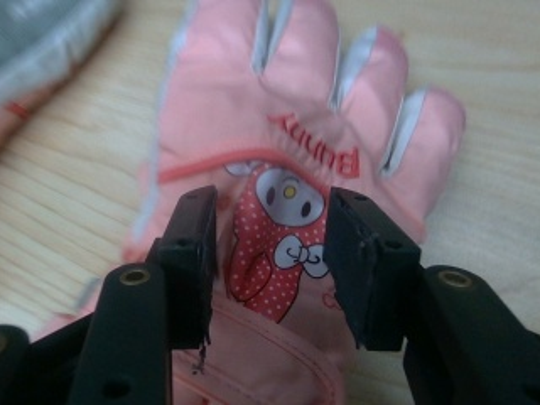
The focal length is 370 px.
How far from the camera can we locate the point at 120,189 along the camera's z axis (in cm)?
15.5

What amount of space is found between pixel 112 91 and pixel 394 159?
0.13 meters

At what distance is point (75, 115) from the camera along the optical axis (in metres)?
0.17

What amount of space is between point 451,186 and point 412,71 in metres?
0.06

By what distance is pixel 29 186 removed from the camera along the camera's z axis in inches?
6.19

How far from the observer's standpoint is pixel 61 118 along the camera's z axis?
170 millimetres

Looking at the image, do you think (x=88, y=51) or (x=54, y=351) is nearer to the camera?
(x=54, y=351)

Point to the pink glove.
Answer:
(301,169)

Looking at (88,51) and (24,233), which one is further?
(88,51)

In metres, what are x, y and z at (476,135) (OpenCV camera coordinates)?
(0.085, -0.028, 0.159)

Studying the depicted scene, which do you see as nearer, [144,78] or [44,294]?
[44,294]

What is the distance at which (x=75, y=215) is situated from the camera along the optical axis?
151 mm

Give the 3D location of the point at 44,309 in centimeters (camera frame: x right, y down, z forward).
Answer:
(-8.9, 4.2, 13.6)

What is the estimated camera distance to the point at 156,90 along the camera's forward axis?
0.571 feet

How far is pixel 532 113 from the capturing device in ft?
0.53

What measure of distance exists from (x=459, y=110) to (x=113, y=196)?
138 mm

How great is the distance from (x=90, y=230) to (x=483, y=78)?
7.20 inches

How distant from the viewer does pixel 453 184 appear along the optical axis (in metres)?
0.15
